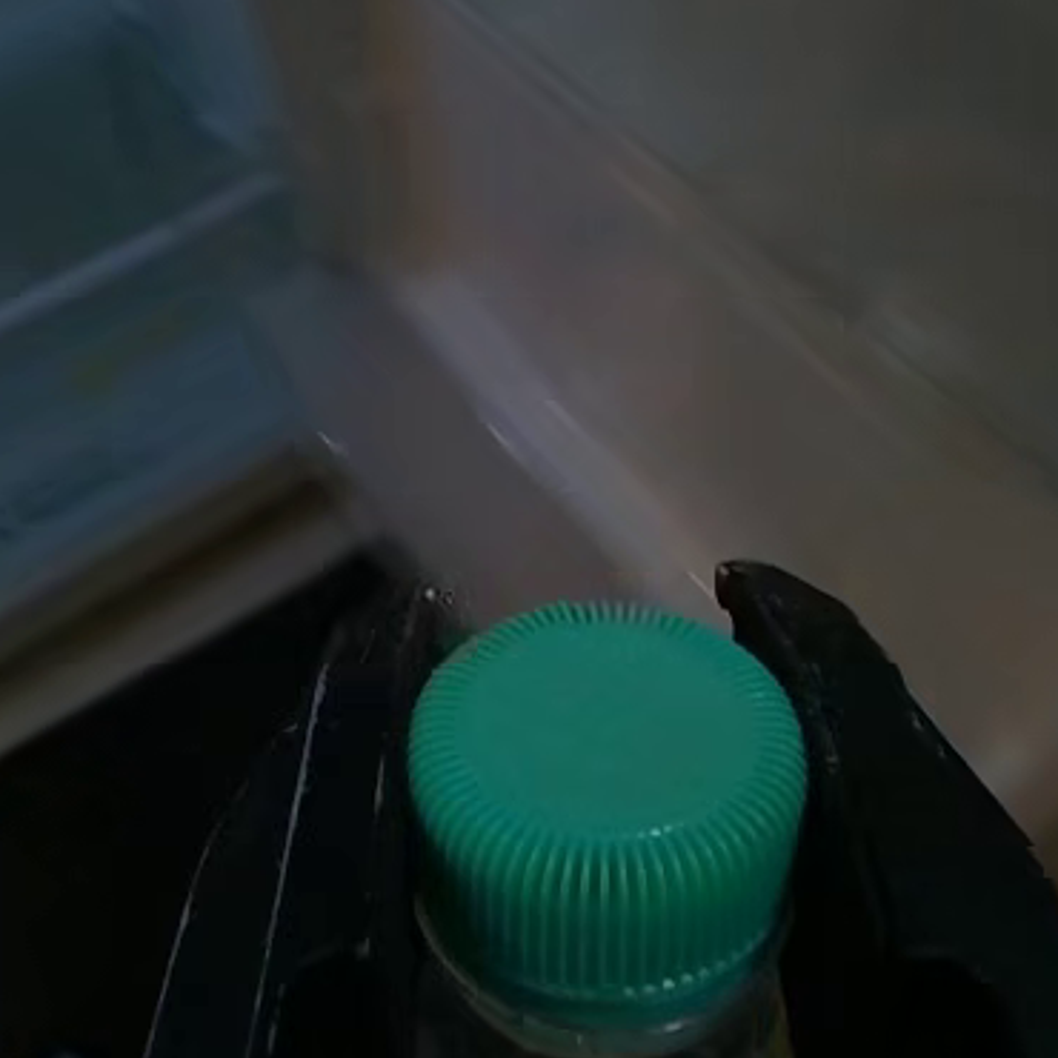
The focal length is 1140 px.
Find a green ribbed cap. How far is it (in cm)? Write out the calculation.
Location: (607, 770)
Endpoints: (607, 604), (607, 1025)
Size in the image = 1025 - 604 = 421 px
Real size: about 2.9 cm
Depth = focal length * real size / size in the image = 1140 * 2.9 / 421 = 7.9 cm
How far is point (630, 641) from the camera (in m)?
0.084
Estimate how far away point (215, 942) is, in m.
0.066
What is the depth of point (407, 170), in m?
0.478
